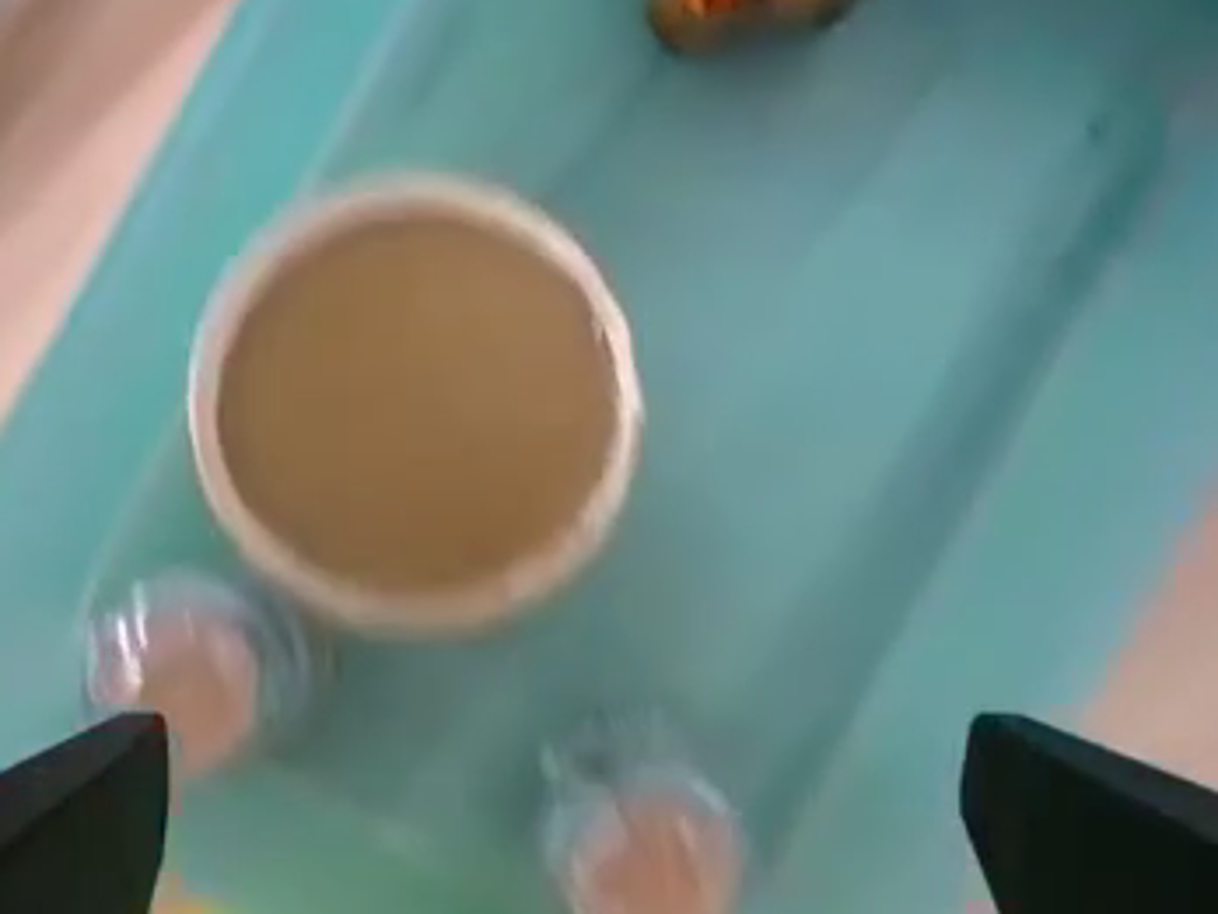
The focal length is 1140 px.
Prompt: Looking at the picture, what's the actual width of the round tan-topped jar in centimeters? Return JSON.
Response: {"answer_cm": 6}

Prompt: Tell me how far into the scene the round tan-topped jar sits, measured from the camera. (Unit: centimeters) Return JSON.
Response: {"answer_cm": 15}

